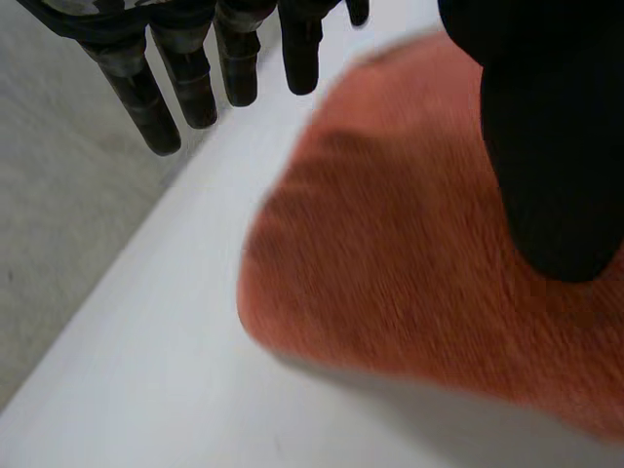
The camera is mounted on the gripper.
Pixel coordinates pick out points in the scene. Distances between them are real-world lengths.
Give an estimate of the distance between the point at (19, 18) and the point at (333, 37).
42.1 cm.

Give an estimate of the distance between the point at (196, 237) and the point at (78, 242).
27.9 cm.

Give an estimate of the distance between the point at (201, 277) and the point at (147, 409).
11.5 cm.

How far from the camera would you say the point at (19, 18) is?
50.9 cm.

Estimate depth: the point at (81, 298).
58.0 cm.

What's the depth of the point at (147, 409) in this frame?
27.9 cm.

